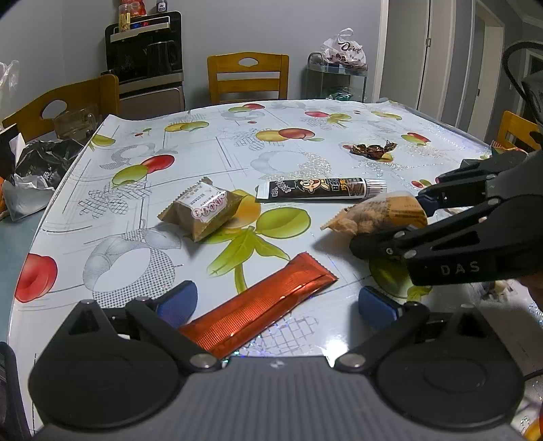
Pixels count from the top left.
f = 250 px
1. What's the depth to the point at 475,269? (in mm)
87mm
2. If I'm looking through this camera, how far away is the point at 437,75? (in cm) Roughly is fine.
172cm
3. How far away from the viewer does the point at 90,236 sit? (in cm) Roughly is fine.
20cm
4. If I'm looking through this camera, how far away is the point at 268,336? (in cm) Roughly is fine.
14cm
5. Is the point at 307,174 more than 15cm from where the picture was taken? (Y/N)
Y
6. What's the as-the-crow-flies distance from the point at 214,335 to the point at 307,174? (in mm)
219mm
